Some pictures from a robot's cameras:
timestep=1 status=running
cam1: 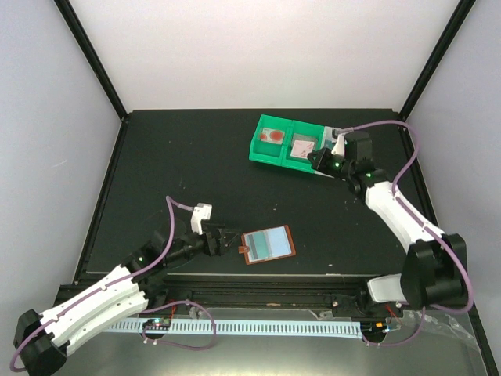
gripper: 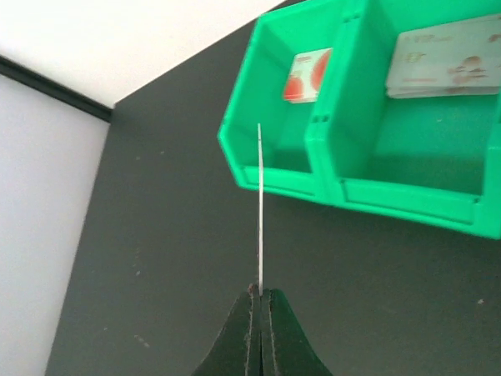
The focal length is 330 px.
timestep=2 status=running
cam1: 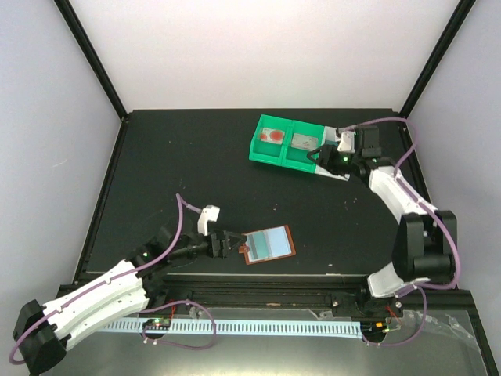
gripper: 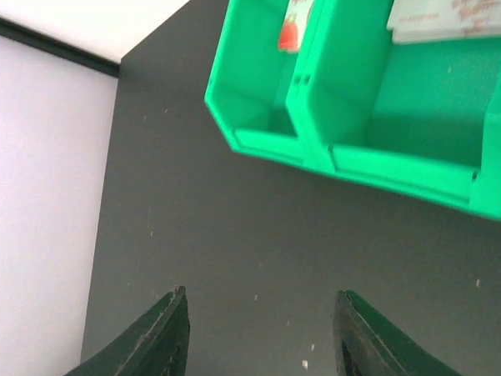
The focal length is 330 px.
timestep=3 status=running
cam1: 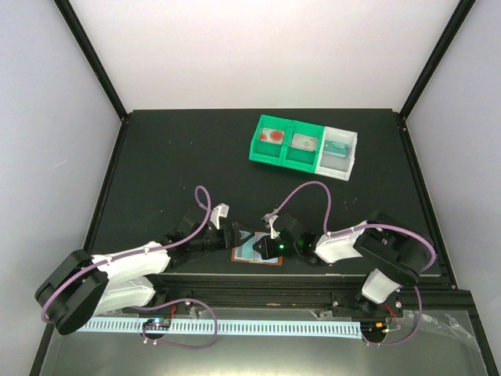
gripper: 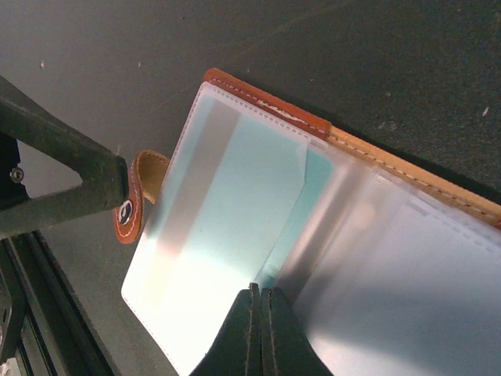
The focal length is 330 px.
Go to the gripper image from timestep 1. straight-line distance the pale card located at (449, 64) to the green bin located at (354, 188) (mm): 125
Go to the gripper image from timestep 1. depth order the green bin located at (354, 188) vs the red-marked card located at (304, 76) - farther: red-marked card
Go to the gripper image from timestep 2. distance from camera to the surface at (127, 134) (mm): 672
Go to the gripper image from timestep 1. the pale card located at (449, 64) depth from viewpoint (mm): 257
